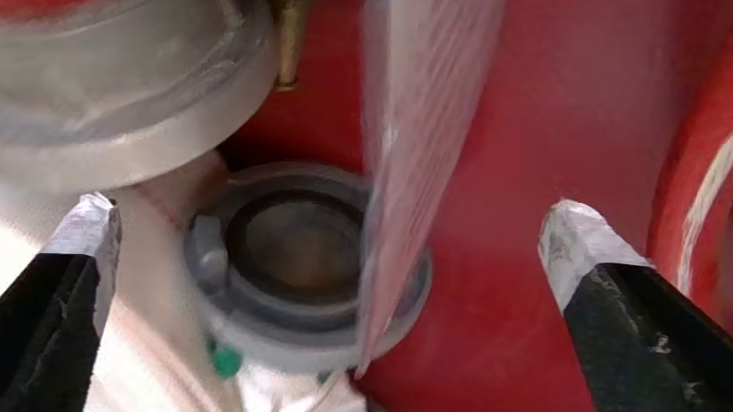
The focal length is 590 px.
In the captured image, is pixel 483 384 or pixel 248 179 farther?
pixel 483 384

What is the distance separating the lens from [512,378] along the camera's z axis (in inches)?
15.10

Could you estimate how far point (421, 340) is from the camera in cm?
38.3

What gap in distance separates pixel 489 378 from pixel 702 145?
26.5cm

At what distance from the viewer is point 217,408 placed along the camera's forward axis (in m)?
0.276

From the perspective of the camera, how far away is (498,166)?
26.6cm

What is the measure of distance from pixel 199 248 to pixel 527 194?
0.477 ft

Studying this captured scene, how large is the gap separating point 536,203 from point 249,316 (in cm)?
13.6

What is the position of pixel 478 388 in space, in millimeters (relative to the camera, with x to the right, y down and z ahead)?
(74, 123, 406)

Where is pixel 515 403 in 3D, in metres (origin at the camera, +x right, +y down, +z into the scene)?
(0.098, 0.132, 0.403)

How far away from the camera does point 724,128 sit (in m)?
0.155

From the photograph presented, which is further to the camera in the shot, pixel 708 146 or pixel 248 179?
pixel 248 179

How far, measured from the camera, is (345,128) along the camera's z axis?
11.17 inches

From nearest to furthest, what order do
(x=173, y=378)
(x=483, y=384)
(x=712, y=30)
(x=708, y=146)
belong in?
(x=708, y=146) < (x=712, y=30) < (x=173, y=378) < (x=483, y=384)

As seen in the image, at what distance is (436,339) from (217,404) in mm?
153

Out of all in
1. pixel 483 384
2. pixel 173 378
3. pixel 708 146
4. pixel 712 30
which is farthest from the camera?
pixel 483 384

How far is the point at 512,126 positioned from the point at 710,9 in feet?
0.240

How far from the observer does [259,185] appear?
28.4cm

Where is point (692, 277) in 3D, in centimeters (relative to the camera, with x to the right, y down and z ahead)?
(9.2, 2.1, 18.0)

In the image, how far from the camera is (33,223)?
0.214 metres

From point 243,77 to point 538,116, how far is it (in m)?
0.120

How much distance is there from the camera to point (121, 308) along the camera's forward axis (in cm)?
22.8

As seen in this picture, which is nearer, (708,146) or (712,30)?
(708,146)
